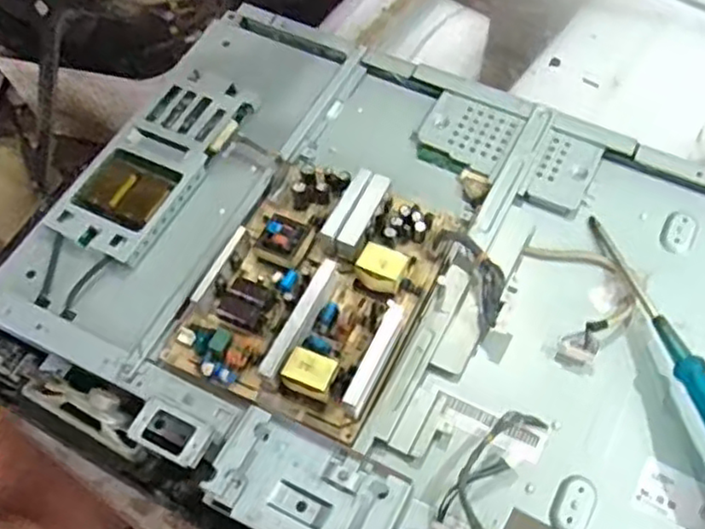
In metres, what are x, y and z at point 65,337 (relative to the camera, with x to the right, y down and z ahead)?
(-0.214, 0.056, 0.522)

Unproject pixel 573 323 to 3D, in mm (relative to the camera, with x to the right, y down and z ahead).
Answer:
(165, 44, 495)

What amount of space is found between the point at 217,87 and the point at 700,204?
426 millimetres

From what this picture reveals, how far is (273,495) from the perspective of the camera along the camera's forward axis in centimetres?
44.2

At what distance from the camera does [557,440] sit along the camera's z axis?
453 millimetres

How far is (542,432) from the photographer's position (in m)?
0.45

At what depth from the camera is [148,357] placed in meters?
0.50

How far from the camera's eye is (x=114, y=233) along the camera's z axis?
1.820 feet

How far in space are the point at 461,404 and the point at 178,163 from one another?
0.31 metres

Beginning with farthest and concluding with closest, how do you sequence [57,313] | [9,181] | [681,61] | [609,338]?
1. [9,181]
2. [681,61]
3. [57,313]
4. [609,338]

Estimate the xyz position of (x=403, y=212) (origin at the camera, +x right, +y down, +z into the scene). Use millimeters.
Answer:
(41, -40, 536)

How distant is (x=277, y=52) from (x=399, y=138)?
15.5cm

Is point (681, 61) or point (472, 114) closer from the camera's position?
point (472, 114)

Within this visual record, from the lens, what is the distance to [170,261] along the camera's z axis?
0.55 m

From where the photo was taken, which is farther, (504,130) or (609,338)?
(504,130)

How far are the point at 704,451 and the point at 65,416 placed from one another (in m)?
0.43

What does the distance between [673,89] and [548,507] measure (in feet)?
1.47

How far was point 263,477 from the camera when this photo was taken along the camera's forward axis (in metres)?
0.45

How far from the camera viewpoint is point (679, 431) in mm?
448

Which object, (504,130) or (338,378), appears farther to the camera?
(504,130)

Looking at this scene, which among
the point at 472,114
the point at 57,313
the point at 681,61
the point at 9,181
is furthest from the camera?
the point at 9,181

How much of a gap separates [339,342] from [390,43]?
36.4 centimetres

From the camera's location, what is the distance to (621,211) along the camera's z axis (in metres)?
0.54
